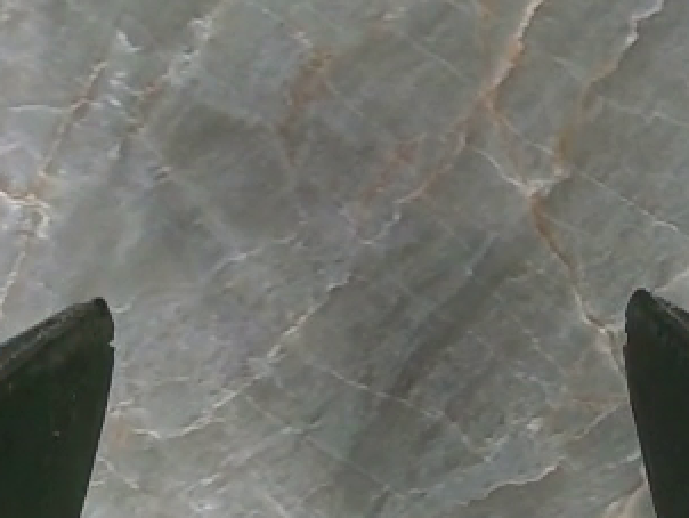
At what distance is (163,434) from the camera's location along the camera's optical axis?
0.690ft

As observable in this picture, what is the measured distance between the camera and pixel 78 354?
0.136 metres

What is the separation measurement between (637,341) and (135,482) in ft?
0.408

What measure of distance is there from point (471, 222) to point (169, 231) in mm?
68

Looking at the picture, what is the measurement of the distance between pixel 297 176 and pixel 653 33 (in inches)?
3.27

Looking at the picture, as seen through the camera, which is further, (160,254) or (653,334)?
(160,254)

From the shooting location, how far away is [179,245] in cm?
20.4

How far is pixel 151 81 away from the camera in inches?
7.90

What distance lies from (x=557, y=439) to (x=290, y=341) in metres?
0.063

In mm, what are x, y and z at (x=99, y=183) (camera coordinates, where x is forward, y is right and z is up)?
(205, -56, 17)

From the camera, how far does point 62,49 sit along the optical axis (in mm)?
202

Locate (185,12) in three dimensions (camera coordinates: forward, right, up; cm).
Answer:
(19.8, -3.5, 5.5)

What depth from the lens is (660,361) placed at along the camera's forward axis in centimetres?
13.0

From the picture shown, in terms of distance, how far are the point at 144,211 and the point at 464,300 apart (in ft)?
0.245

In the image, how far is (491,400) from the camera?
20.0cm

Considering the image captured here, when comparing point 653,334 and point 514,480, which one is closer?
point 653,334

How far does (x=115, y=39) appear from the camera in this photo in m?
0.200

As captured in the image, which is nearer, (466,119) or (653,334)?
(653,334)

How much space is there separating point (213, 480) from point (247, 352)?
0.031 metres

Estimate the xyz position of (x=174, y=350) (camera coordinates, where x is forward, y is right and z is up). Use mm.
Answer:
(208, -39, -21)

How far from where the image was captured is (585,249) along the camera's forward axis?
194mm
